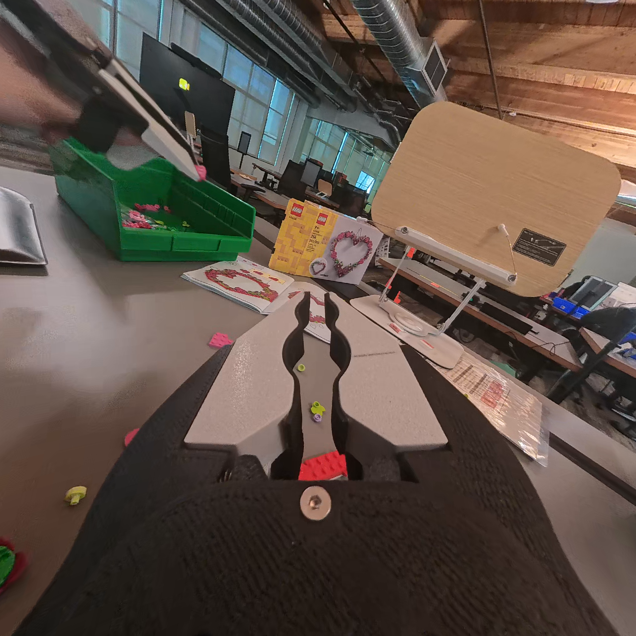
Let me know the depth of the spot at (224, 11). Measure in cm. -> The camera is 491.2 cm from the spot at (224, 11).
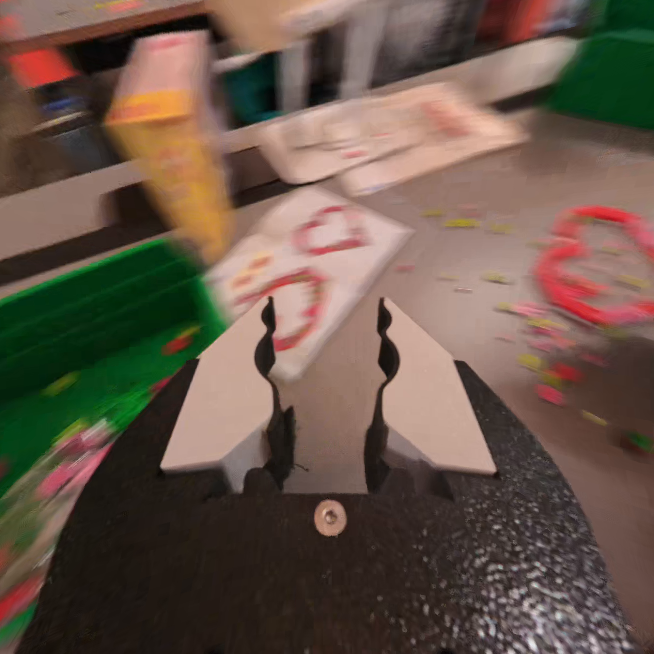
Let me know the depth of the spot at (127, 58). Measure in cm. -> The camera is 116.5 cm from the spot at (127, 58).
